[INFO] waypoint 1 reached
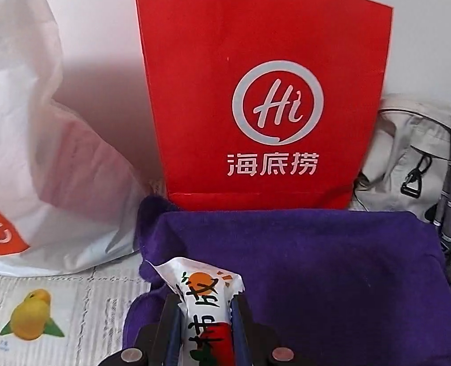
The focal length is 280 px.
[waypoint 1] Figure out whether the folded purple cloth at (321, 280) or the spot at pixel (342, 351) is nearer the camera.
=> The spot at pixel (342, 351) is in front.
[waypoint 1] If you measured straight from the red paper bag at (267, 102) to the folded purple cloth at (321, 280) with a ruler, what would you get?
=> Just about 18.8 centimeters.
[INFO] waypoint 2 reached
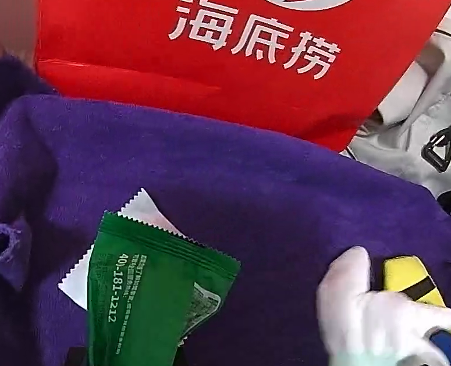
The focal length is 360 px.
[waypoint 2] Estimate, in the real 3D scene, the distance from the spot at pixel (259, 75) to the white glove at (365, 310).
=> Close to 14.0 centimeters.
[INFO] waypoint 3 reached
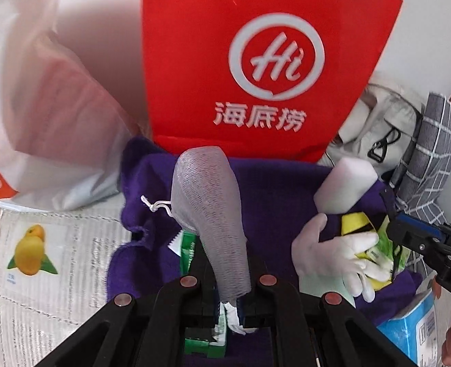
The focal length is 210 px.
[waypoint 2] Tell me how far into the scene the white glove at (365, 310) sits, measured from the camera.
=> Estimated at 17.6 centimeters.
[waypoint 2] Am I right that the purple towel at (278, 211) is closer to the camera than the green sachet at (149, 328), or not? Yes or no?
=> No.
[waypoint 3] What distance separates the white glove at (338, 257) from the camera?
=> Depth: 17.9 centimeters.
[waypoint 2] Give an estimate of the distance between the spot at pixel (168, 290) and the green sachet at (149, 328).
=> Close to 1.5 centimeters.
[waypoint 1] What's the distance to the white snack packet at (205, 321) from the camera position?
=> The white snack packet at (205, 321) sits about 9.9 centimeters away.
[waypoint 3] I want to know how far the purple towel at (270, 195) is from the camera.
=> Depth: 25.4 centimeters.
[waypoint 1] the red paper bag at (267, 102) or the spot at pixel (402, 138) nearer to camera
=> Closer: the red paper bag at (267, 102)
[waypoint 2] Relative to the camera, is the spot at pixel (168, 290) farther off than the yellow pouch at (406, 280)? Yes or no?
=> No.
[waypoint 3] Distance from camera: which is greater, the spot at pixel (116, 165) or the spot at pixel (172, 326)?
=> That's the spot at pixel (116, 165).
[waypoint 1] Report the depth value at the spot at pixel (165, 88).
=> The spot at pixel (165, 88) sits about 22.3 centimeters away.
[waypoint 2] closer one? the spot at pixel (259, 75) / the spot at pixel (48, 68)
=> Should be the spot at pixel (48, 68).
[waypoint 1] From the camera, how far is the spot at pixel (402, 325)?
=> 21.6 centimeters from the camera.
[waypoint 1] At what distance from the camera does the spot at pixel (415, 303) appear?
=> It's roughly 23.5 centimeters from the lens.
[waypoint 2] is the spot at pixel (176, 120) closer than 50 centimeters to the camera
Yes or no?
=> Yes.
